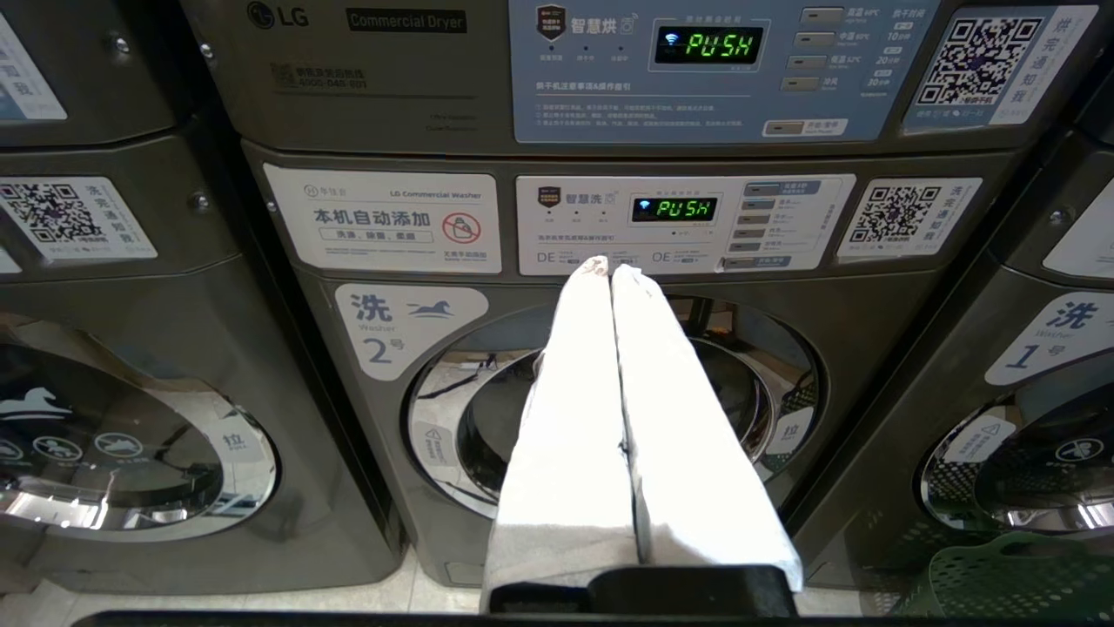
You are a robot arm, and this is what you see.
Input: Between the dryer drum at (477, 380) and the display at (690, 44), which is further from where the shot was taken?
Output: The dryer drum.
Input: I want to know how far the instruction label at (372, 220) is from the camera. No need to be exact. Write numbers in words.
Output: Forty-eight centimetres.
Input: I need the actual distance from the display at (690, 44) to the dryer drum at (477, 380), not the on-screen one. No need to be exact. Write numbers in words.
Output: Forty-one centimetres.
Input: I'd like the real length of the instruction label at (372, 220), please. No need to be exact. Write numbers in words.
Output: Eighteen centimetres.
